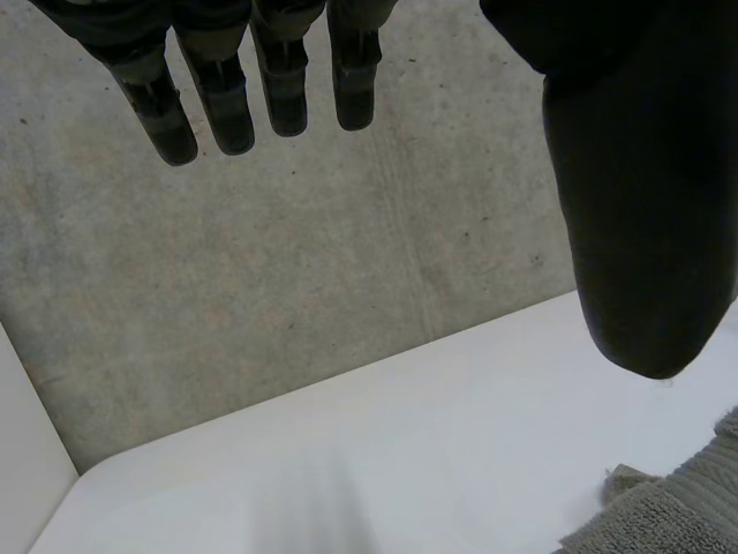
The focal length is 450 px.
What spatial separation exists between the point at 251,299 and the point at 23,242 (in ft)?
1.005

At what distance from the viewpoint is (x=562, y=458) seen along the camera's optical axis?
42.8 centimetres

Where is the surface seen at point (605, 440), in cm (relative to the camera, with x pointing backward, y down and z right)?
(-43.6, 15.5, 22.9)

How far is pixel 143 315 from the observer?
25.46 inches

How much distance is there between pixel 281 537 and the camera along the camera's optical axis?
0.427 meters

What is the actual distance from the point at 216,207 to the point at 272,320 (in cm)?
18.5

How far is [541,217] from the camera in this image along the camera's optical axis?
751mm

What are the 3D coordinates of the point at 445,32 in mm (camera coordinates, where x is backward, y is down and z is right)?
(-660, -364, 111)

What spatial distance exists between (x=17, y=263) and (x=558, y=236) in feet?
2.658

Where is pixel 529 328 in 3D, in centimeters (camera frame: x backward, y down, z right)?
(-70.0, 7.4, 24.7)

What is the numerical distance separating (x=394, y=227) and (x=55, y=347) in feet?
1.691

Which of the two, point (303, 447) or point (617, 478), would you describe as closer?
point (617, 478)

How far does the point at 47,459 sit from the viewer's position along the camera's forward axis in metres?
0.597

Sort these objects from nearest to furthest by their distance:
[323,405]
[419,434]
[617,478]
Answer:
[617,478] < [419,434] < [323,405]

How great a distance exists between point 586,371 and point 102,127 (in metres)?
0.694

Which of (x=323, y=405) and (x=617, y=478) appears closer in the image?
(x=617, y=478)

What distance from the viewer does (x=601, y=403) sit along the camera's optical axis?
48.9 cm

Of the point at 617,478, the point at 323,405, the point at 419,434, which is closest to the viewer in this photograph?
the point at 617,478

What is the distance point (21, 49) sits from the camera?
556mm

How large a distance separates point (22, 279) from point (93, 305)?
3.66 inches

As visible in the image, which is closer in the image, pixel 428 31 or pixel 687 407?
pixel 687 407

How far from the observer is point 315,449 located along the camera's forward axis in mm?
548

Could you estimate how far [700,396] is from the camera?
460 millimetres
